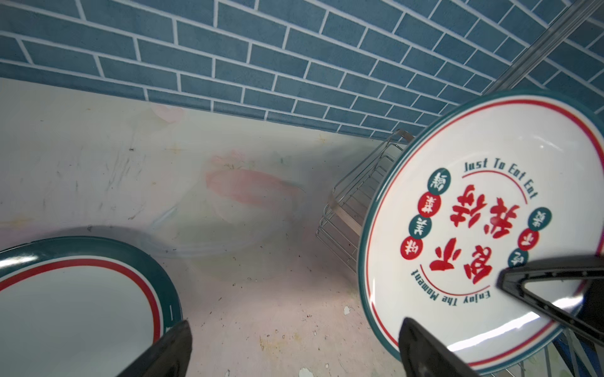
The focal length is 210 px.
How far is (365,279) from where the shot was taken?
14.0 cm

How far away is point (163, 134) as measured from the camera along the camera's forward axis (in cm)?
37.1

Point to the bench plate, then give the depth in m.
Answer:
(65, 310), 0.199 m

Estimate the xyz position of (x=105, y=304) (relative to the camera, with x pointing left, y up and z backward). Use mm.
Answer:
(187, -91, -210)

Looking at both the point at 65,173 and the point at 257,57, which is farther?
the point at 257,57

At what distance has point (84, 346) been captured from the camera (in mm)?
192

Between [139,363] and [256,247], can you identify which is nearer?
[139,363]

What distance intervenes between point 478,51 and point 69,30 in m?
0.818

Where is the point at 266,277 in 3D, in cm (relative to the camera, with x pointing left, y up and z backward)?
(3.9, -9.3, -29.7)

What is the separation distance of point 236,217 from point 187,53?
29.8 cm

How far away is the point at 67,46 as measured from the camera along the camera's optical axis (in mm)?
339

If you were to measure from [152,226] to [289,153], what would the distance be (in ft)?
0.915

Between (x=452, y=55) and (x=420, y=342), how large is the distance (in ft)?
2.169

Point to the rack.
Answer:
[353,202]

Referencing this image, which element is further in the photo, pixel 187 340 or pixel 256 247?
pixel 256 247

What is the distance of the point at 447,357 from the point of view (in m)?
0.071

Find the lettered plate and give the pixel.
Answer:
[473,228]

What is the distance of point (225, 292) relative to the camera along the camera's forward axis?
269 mm

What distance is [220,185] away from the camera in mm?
353

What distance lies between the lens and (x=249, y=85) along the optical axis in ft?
1.485
